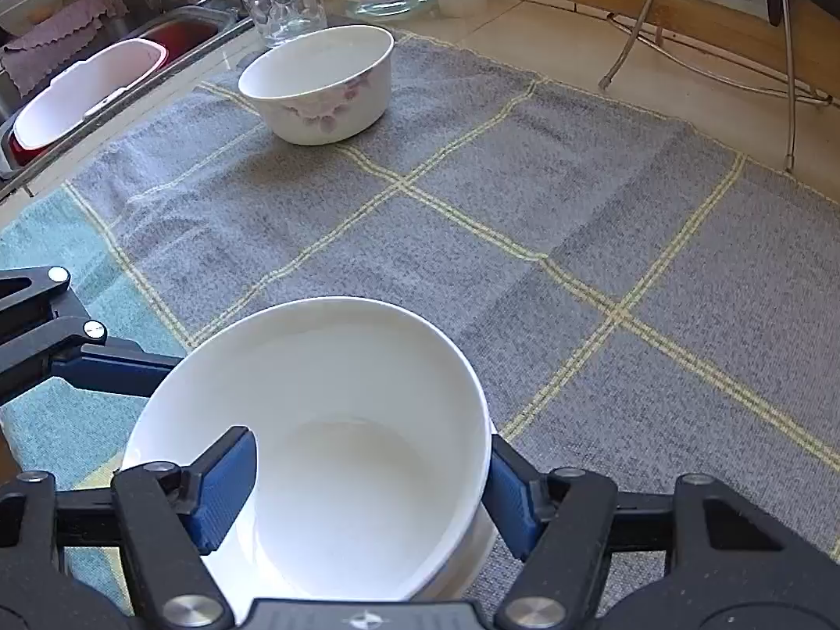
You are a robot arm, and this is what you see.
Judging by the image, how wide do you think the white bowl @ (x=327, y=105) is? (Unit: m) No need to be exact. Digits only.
0.09
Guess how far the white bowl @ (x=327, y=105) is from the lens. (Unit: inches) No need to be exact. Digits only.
13
